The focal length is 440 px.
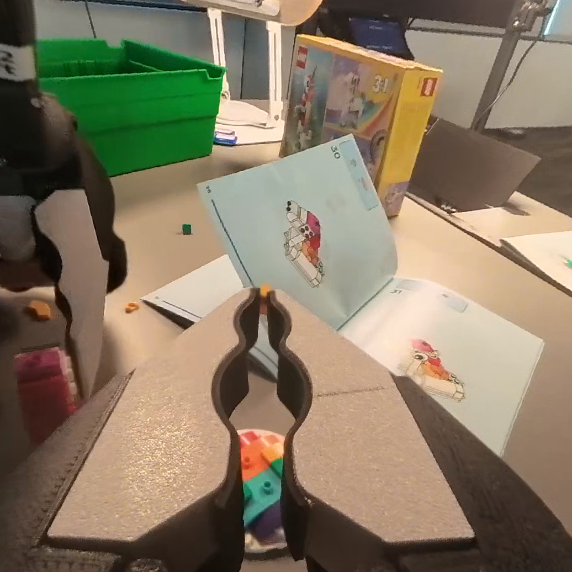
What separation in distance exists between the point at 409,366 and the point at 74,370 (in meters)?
0.199

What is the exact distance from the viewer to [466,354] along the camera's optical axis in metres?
0.308

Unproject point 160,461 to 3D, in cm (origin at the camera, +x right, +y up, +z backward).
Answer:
(-2.2, -3.1, -7.3)

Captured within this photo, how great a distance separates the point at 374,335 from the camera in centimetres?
30.8

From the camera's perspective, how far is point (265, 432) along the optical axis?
230mm

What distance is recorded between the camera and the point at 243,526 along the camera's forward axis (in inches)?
7.09

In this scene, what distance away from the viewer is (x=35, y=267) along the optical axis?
9.95 inches

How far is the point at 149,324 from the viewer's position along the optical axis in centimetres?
29.9

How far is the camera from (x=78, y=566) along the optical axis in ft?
0.184

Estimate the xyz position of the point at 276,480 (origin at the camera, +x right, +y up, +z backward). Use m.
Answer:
(-0.005, -0.092, -0.199)

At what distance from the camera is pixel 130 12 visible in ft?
8.733

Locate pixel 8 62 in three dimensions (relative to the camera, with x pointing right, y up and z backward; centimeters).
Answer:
(-12.8, 10.1, -21.1)

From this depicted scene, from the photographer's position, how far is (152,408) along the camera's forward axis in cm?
8.4
